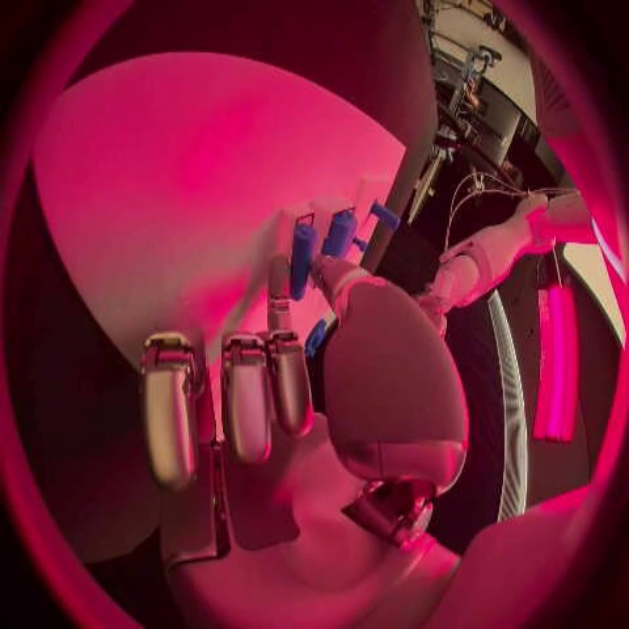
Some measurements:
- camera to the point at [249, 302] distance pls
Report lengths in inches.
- 5.2 in
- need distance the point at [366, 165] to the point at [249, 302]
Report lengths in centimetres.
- 16.6 cm
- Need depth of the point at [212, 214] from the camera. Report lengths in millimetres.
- 71 mm
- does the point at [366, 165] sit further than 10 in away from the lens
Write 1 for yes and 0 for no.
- 0
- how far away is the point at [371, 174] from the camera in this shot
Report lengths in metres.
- 0.184 m
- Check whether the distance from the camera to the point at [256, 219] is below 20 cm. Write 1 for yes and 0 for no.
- 1
